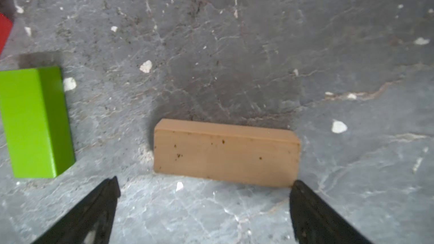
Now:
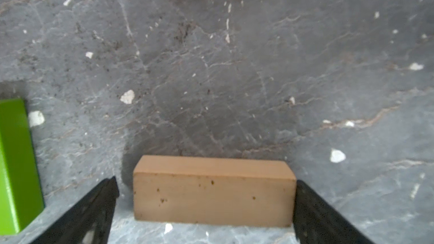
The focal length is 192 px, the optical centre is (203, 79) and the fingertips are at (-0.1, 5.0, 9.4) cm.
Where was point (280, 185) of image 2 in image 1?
[285, 147]
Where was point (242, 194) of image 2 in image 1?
[250, 154]
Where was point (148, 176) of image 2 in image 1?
[167, 133]
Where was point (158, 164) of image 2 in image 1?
[175, 124]
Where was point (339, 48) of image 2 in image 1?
[342, 22]
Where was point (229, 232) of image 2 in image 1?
[234, 193]
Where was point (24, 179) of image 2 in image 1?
[60, 134]
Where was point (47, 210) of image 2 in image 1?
[77, 164]
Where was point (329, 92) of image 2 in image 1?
[331, 65]
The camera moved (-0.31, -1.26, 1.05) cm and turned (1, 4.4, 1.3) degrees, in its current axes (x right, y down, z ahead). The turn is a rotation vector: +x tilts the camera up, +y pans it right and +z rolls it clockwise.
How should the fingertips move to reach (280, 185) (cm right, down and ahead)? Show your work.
Match in image 1: (285, 147)
Lens distortion: small
Without the rotation = (285, 147) rotated by (-1, -4.4, -1.3) degrees = (270, 147)
Disparity in y = 147 - 185 = -38 px
Pixels from centre = 147 - 79 = 68 px
Depth = (focal length × move down - pixels from centre × move ahead) / disparity = (192 × (-1.26) - 68 × 1.05) / (-38) = (-241.92 - 71.4) / (-38) = -313.32 / (-38) = 8.2 cm
Right of the camera ≈ 3.3 cm
Down from the camera ≈ 4.3 cm
From the fingertips = (right, down, depth) - fingertips = (3.3, 4.3, 8.2) - (-0.1, 5.0, 9.4) = (3.4, -0.7, -1.2) cm
Between the fingers? maybe
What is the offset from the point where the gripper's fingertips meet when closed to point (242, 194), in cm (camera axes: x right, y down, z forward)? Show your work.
Match in image 1: (250, 154)
Lens distortion: small
Without the rotation = (250, 154) rotated by (-1, -4.4, -1.3) degrees = (237, 156)
Disparity in y = 156 - 194 = -38 px
Pixels from centre = 156 - 79 = 77 px
Depth = (focal length × move down - pixels from centre × move ahead) / disparity = (192 × (-1.26) - 77 × 1.05) / (-38) = (-241.92 - 80.85) / (-38) = -322.77 / (-38) = 8.5 cm
Right of the camera ≈ 1.8 cm
Down from the camera ≈ 4.8 cm
From the fingertips = (right, down, depth) - fingertips = (1.8, 4.8, 8.5) - (-0.1, 5.0, 9.4) = (1.9, -0.2, -0.9) cm
Between the fingers? yes
